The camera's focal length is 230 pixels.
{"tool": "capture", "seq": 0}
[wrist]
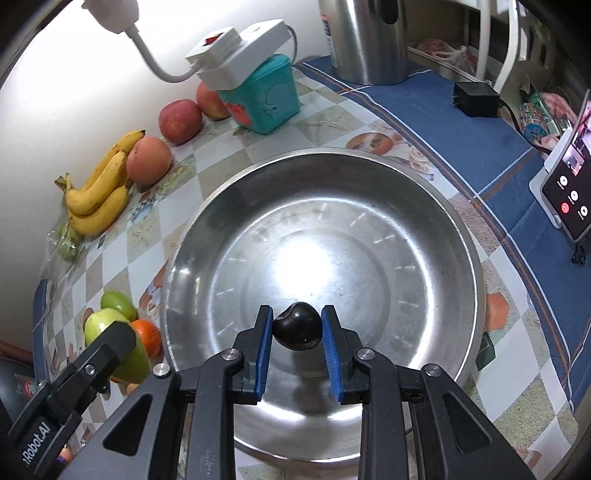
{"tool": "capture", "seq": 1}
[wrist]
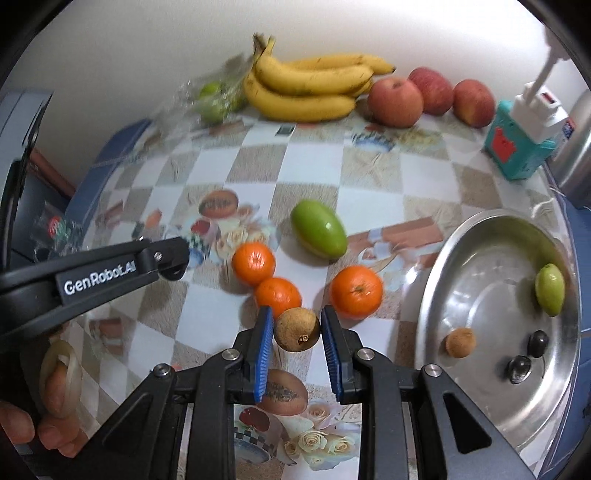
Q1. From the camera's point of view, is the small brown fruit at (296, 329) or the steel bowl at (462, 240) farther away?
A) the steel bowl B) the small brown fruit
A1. A) the steel bowl

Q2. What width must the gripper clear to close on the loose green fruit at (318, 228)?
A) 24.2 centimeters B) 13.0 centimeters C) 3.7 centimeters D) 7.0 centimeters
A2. C) 3.7 centimeters

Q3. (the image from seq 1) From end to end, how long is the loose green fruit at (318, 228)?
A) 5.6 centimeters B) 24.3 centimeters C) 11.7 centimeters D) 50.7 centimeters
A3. A) 5.6 centimeters

